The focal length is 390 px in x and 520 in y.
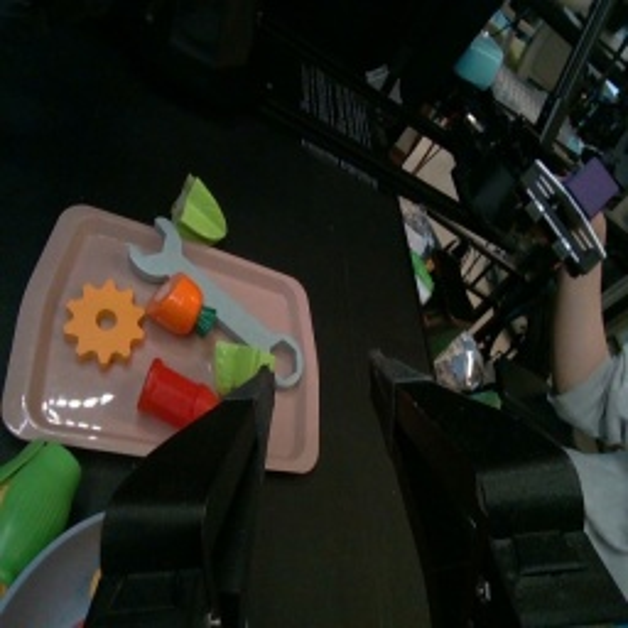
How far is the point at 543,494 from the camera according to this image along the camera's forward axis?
0.236 ft

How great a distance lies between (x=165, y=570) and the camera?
69 mm

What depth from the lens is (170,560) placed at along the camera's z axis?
0.069 m

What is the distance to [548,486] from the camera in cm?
7.2

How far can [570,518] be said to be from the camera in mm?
72

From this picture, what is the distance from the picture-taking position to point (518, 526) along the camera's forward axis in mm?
71

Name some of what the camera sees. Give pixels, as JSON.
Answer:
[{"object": "pink tray", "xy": [290, 393]}]

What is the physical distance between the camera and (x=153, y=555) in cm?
6.8
